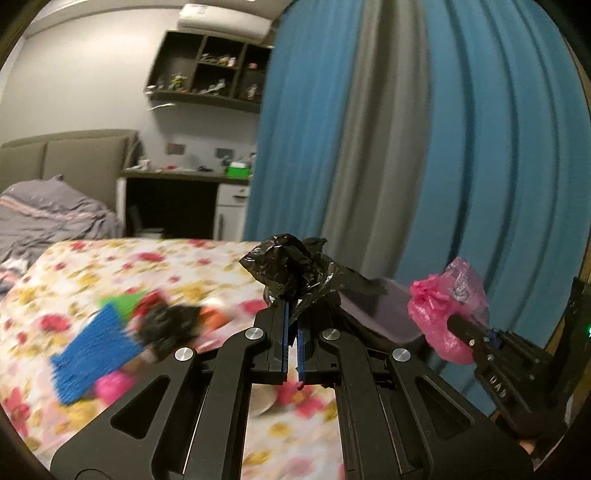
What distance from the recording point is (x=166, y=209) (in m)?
1.525

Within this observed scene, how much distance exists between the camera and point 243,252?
70.3 centimetres

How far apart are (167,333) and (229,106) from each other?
2.000m

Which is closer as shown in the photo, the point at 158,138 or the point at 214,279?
the point at 214,279

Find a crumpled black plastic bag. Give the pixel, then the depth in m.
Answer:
(296,270), 0.102 m

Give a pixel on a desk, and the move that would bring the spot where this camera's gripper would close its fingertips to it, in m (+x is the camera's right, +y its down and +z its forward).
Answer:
(185, 177), offset (-0.714, -0.417, 1.203)

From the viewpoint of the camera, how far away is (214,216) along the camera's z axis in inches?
59.40

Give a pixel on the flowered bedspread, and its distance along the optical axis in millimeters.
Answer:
(111,259), 458 millimeters

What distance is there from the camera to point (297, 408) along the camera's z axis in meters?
0.229

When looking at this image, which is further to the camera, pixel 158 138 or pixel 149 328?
pixel 158 138

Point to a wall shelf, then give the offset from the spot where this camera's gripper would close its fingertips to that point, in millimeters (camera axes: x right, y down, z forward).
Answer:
[211, 70], offset (-684, -1408, 1278)

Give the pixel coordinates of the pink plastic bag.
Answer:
[443,307]

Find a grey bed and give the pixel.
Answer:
[48, 214]

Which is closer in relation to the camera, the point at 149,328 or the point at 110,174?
the point at 149,328

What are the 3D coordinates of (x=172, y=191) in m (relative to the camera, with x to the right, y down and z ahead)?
(-0.903, -0.326, 1.486)

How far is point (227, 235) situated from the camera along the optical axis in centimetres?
157.8

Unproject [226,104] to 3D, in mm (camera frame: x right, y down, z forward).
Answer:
(-574, -1136, 1650)

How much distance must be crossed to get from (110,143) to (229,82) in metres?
1.109

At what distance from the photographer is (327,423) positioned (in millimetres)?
209

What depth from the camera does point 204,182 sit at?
1.477 metres

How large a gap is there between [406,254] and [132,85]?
2.296 meters

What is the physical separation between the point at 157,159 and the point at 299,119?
1.398m

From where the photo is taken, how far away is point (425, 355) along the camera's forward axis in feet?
1.456
